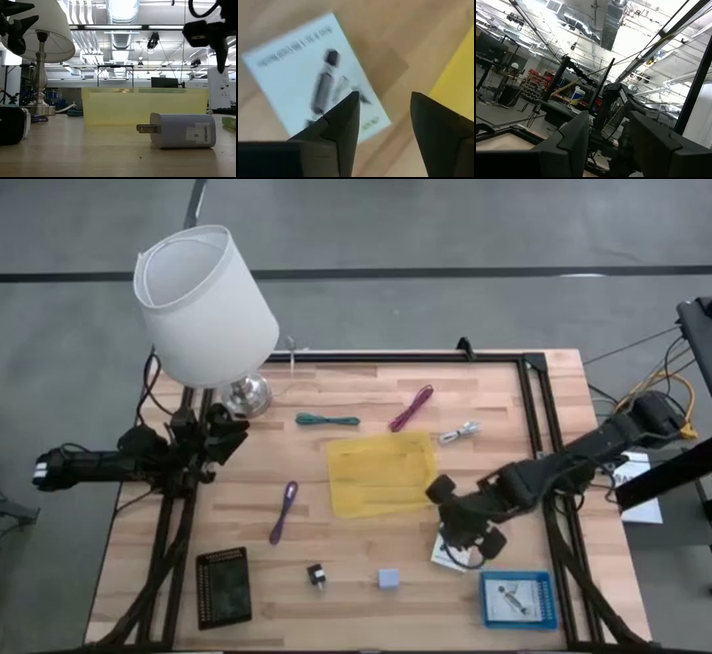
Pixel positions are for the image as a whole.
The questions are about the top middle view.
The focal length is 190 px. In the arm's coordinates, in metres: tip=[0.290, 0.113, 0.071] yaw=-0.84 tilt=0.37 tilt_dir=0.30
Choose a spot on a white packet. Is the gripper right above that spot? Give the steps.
White packet: at (315, 87)
Where the gripper would land: (369, 86)
Offset right in the image ≈ -0.047 m
Offset up in the image ≈ 0.001 m
Image right, in the arm's axes = (cos(yaw), sin(yaw)) = (cos(-0.84), sin(-0.84)) = (0.667, -0.745)
Image up, in the arm's axes = (-sin(yaw), cos(yaw)) = (0.745, 0.667)
Move = offset right × image right + offset up × image up = -0.047 × (0.667, -0.745) + 0.001 × (0.745, 0.667) = (-0.031, 0.036) m
Target = tip + move = (0.290, 0.113) + (-0.031, 0.036) = (0.259, 0.149) m
Length of the move = √((-0.031)² + 0.036²) = 0.048 m
Lined up (within 0.02 m)? 0.048 ≥ 0.02, so no
